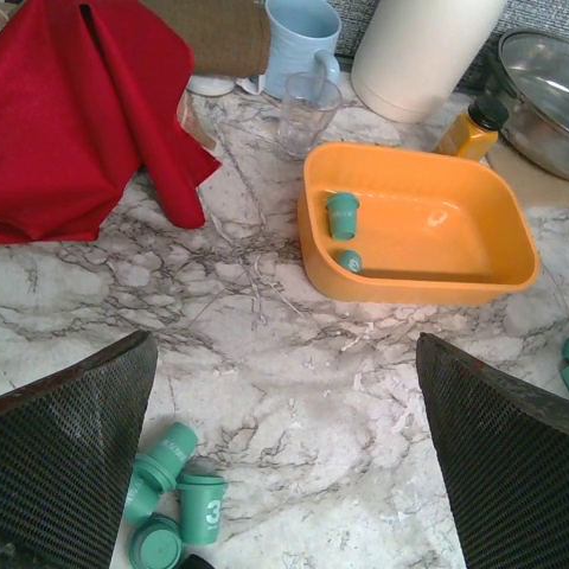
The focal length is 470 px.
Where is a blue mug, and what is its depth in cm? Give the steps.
Pixel: (293, 38)
Opposite edges: (271, 48), (335, 49)
Size in the image = sqrt((335 - 271)**2 + (49 - 48)**2) = 64 px
Physical size ~ 7.2 cm
Distance from the camera = focal length * physical size / size in the image = 470 * 7.2 / 64 = 52.9 cm
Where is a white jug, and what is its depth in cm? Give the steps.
Pixel: (420, 46)
Opposite edges: (371, 21), (466, 68)
Size in the image = sqrt((466 - 371)**2 + (68 - 21)**2) = 106 px
Physical size ~ 12.8 cm
Distance from the camera = focal length * physical size / size in the image = 470 * 12.8 / 106 = 56.8 cm
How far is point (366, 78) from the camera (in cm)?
58.9
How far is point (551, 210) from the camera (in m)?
0.617
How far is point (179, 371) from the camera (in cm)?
38.3
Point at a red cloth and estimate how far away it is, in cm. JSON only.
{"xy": [26, 151], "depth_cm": 39.2}
